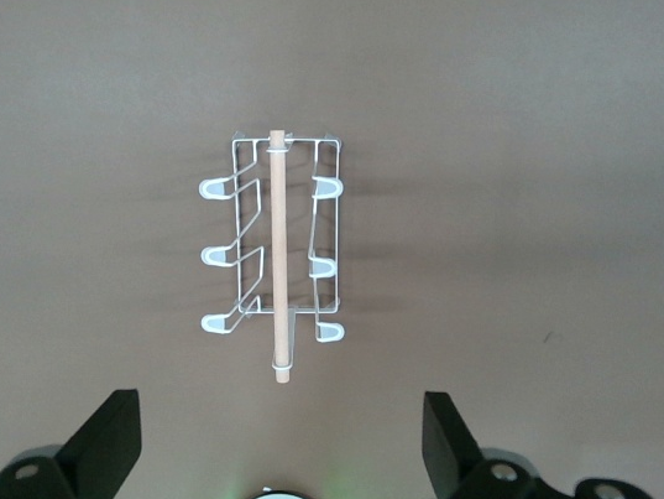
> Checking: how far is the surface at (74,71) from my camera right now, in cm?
About 56.5 centimetres from the camera.
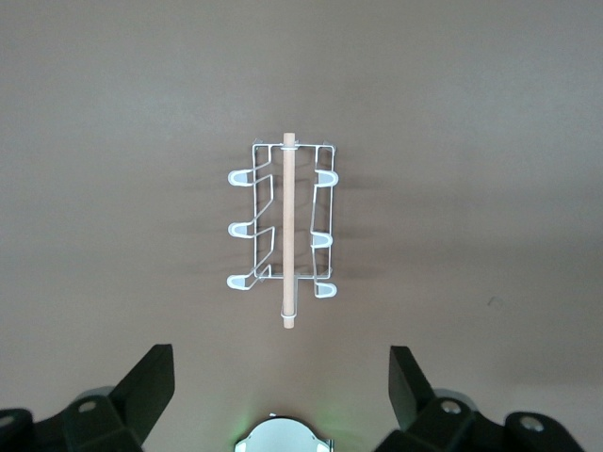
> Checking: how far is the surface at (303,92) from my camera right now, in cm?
About 58.2 centimetres from the camera.
